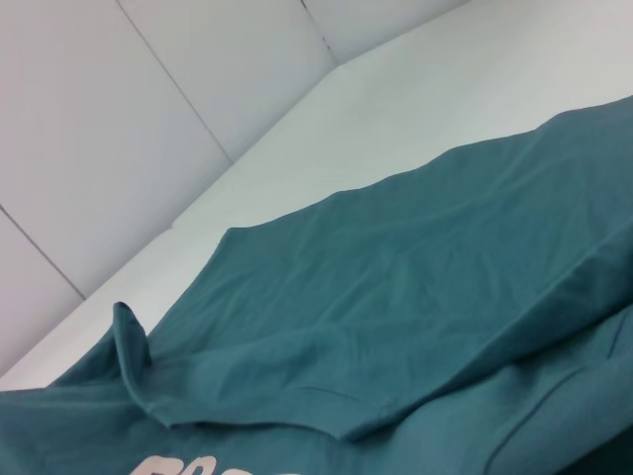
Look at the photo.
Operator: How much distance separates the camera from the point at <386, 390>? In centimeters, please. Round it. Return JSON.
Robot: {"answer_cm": 34}
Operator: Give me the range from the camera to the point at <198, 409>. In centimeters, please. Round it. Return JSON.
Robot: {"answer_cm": 42}
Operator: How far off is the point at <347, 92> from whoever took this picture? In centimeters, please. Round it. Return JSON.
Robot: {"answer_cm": 110}
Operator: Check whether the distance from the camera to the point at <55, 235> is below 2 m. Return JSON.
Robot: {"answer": true}
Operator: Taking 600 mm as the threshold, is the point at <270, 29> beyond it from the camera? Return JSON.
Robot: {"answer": true}
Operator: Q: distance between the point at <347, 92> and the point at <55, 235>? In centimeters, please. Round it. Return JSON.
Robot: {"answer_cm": 55}
